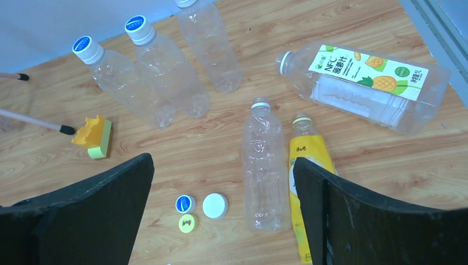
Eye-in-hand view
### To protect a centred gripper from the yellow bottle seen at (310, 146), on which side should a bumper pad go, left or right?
Right.

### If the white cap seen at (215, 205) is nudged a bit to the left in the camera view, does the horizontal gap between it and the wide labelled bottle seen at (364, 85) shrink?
No.

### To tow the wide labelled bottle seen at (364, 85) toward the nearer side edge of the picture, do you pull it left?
No.

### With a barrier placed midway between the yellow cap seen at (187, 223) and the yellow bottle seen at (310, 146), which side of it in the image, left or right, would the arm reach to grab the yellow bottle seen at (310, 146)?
Right.

